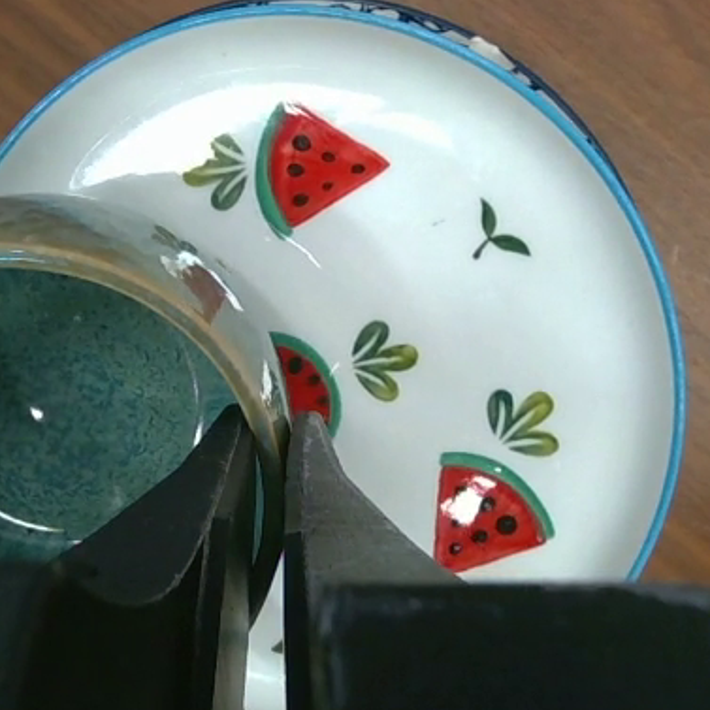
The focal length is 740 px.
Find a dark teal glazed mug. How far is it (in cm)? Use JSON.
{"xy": [14, 366], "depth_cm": 16.1}
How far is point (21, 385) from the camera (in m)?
0.163
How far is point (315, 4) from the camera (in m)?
0.187
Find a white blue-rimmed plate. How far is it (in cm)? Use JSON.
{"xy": [437, 243], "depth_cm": 19.7}
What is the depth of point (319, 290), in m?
0.205
